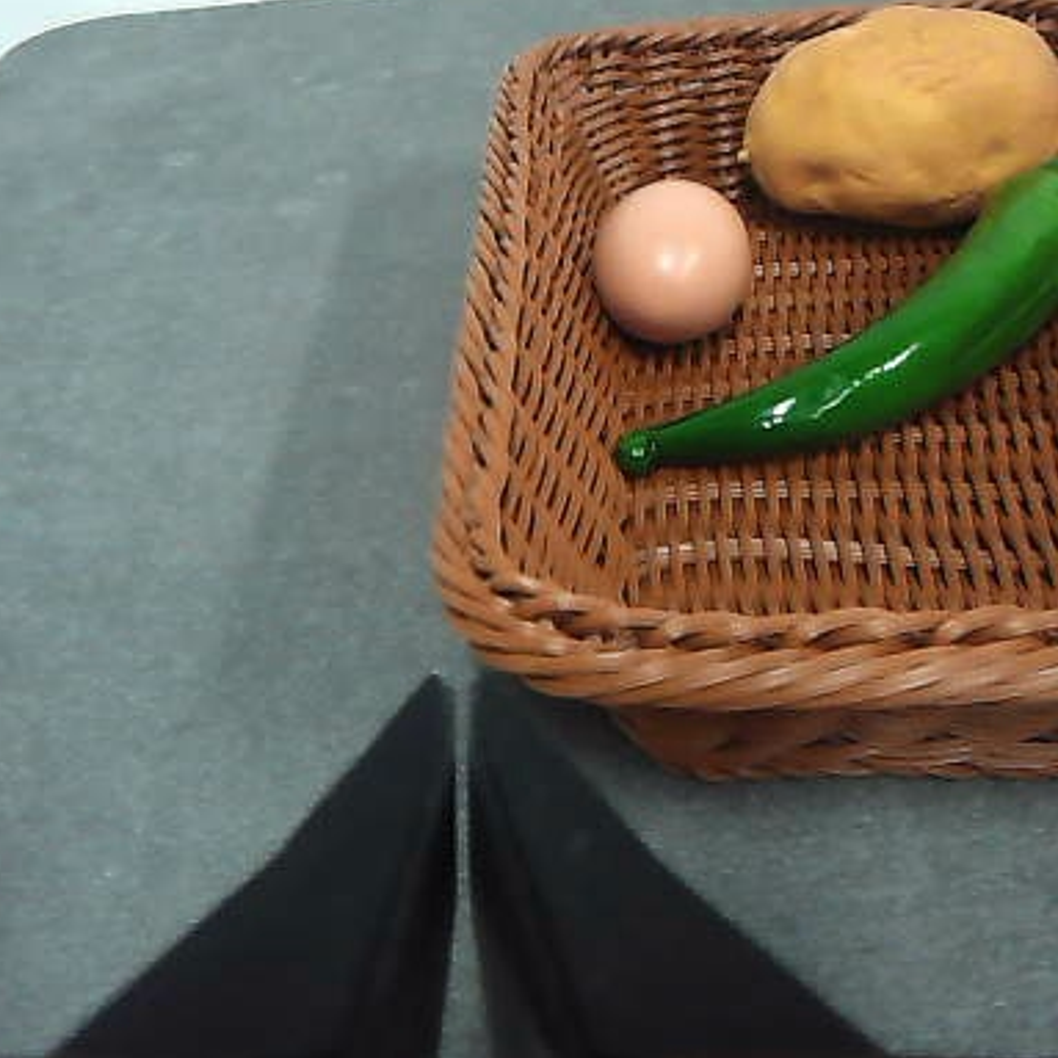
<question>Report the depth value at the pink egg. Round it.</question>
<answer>33 cm</answer>
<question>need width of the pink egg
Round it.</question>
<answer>5 cm</answer>
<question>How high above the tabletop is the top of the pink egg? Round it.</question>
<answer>5 cm</answer>
